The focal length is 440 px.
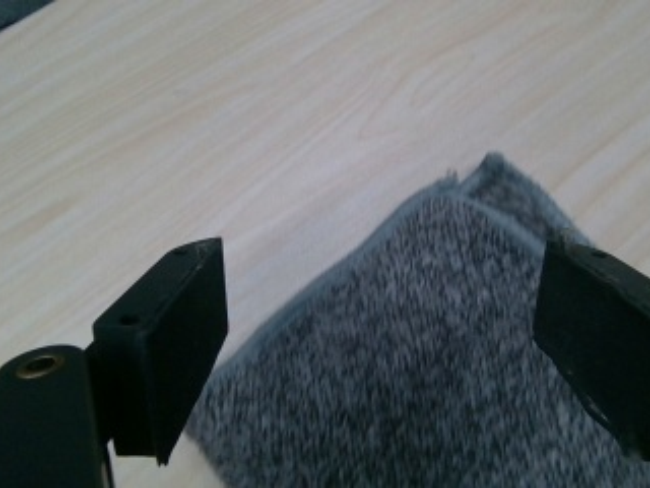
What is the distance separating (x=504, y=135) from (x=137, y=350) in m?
0.157

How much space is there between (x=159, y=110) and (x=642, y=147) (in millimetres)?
200

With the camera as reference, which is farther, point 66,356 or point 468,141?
point 468,141

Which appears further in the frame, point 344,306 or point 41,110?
point 41,110

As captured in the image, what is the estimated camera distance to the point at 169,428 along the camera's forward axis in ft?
0.235

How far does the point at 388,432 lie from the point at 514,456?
0.034 meters

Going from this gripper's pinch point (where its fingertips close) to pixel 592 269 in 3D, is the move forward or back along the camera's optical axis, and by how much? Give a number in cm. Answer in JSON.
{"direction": "back", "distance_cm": 3.6}

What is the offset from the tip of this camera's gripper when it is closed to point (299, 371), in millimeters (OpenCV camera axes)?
(-22, 33, 27)

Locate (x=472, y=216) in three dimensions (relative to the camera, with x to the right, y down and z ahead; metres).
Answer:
(0.054, -0.010, 0.160)

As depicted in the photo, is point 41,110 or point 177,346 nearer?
point 177,346

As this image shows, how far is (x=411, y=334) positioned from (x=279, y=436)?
0.050 meters

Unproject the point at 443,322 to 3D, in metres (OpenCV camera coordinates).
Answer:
(0.038, 0.025, 0.139)

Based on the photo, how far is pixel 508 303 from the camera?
5.51 inches

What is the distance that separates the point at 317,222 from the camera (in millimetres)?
170

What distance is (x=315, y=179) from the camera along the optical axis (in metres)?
0.176

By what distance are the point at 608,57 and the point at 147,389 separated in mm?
209

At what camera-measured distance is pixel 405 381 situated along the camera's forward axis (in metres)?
0.131

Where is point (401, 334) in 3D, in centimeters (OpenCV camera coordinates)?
(2.4, 2.9, 13.9)

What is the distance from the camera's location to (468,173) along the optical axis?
0.553 ft

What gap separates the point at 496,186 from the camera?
16.5 cm

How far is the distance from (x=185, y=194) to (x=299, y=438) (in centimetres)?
10.5

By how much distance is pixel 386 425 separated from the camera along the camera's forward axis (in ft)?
0.411

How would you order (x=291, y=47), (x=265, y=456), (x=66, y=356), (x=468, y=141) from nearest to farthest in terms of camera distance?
(x=66, y=356) < (x=265, y=456) < (x=468, y=141) < (x=291, y=47)

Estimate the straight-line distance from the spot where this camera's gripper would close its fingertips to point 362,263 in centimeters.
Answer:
4.7

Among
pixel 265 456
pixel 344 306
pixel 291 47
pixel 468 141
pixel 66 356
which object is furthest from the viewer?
pixel 291 47

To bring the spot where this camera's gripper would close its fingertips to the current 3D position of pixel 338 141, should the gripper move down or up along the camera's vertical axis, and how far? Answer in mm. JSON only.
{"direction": "up", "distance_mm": 50}

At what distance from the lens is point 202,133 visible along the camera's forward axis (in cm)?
19.2
